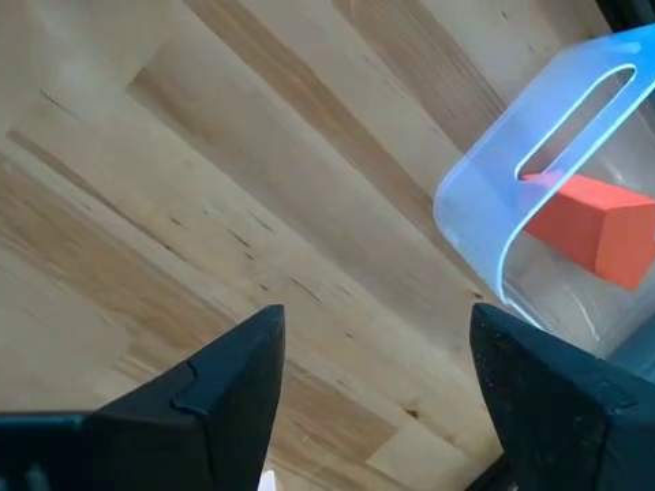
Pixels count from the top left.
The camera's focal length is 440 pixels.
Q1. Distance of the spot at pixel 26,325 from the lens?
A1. 21.6 cm

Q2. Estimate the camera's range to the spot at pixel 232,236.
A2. 22.1 cm

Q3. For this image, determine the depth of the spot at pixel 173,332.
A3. 23.3 cm

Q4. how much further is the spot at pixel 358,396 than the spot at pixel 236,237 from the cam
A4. 5.1 cm

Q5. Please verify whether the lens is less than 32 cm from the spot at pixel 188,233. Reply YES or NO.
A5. YES

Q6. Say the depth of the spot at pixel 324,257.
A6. 23.5 cm

